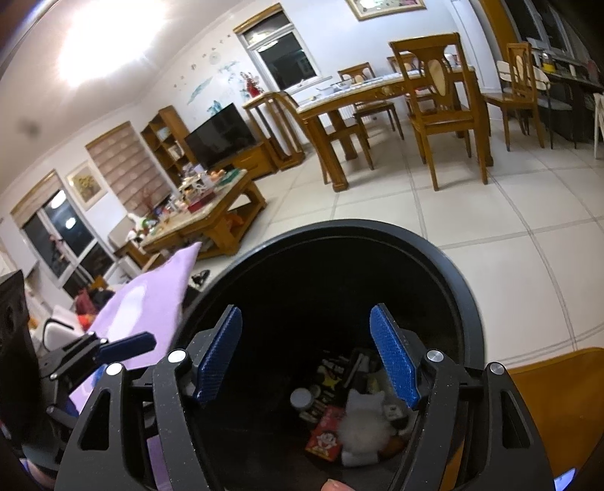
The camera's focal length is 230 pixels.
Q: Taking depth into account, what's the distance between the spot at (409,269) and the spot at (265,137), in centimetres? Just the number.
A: 329.0
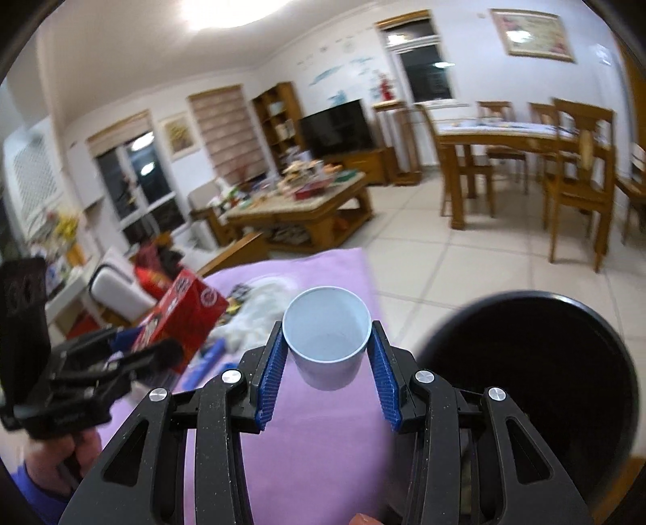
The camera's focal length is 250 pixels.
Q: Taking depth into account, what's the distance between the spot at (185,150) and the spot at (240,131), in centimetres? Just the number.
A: 108.7
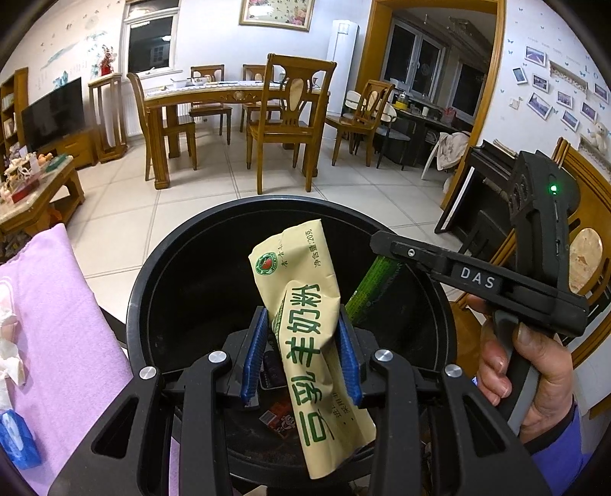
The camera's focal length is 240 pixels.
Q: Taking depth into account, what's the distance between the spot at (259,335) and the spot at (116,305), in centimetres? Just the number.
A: 119.5
